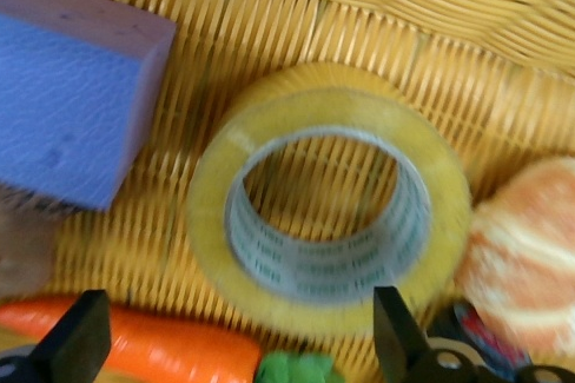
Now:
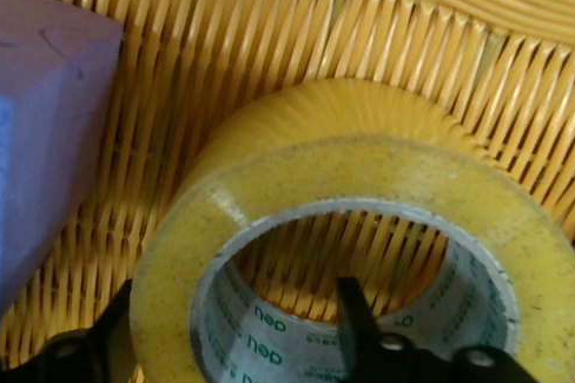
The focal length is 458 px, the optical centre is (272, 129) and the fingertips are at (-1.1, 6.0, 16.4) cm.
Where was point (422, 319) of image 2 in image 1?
[378, 232]
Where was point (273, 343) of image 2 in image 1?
[275, 249]
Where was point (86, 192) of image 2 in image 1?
[145, 140]
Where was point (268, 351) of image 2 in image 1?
[271, 253]
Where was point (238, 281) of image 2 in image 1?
[250, 207]
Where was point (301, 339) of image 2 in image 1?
[294, 250]
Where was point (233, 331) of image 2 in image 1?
[248, 236]
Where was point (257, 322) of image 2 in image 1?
[263, 235]
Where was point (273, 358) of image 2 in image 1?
[275, 257]
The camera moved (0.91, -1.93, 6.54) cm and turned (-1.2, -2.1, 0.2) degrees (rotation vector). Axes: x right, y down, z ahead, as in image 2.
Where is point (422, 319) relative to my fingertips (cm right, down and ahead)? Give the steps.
Same point in image 1: (378, 232)
Lens distortion: small
Corrected for the turn = (378, 232) rotated by (1.2, 2.1, -0.2) degrees = (396, 222)
Parallax in y = 222 - 319 = -97 px
Pixels from centre = 222 - 129 = 93 px
Depth = (focal length * move down - pixels from centre * move ahead) / parallax = (458 * (-1.93) - 93 * 6.54) / (-97) = (-883.94 - 608.22) / (-97) = -1492.16 / (-97) = 15.4 cm
Right of the camera = (x - centre x) * depth / focal length = (422 - 272) * 15.4 / 458 = 5.0 cm
Down from the camera = (y - centre y) * depth / focal length = (319 - 129) * 15.4 / 458 = 6.4 cm
Offset = (right, down, depth) - fingertips = (5.0, 6.4, 15.4) - (-1.1, 6.0, 16.4) = (6.1, 0.4, -1.0) cm
Would the fingertips close on that exact spot? no
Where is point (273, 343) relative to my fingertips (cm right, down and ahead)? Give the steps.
Same point in image 1: (275, 249)
Lens distortion: small
Corrected for the turn = (275, 249) rotated by (1.2, 2.1, -0.2) degrees = (292, 239)
Parallax in y = 239 - 343 = -104 px
Pixels from centre = 239 - 129 = 110 px
Depth = (focal length * move down - pixels from centre * move ahead) / parallax = (458 * (-1.93) - 110 * 6.54) / (-104) = (-883.94 - 719.4) / (-104) = -1603.34 / (-104) = 15.4 cm
Right of the camera = (x - centre x) * depth / focal length = (273 - 272) * 15.4 / 458 = 0.0 cm
Down from the camera = (y - centre y) * depth / focal length = (343 - 129) * 15.4 / 458 = 7.2 cm
Offset = (right, down, depth) - fingertips = (0.0, 7.2, 15.4) - (-1.1, 6.0, 16.4) = (1.1, 1.2, -1.0) cm
Would the fingertips close on that exact spot? maybe
